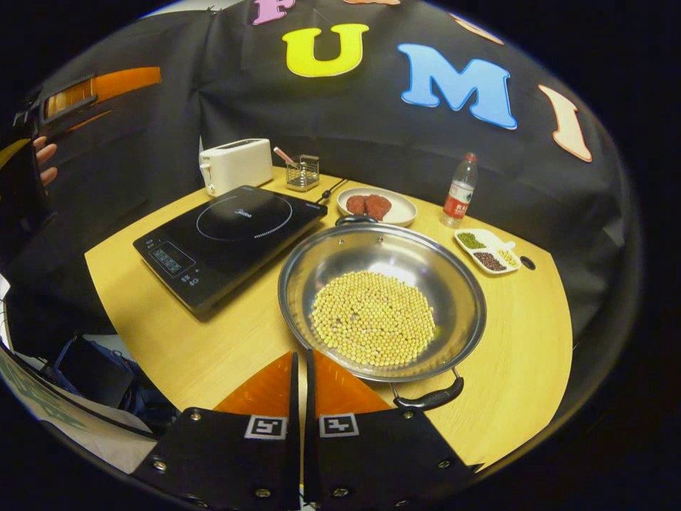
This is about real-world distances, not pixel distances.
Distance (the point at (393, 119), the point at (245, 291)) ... 65.7 cm
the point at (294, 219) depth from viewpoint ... 40.2 cm
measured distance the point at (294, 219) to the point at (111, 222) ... 90.9 cm
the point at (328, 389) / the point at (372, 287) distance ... 24.9 cm
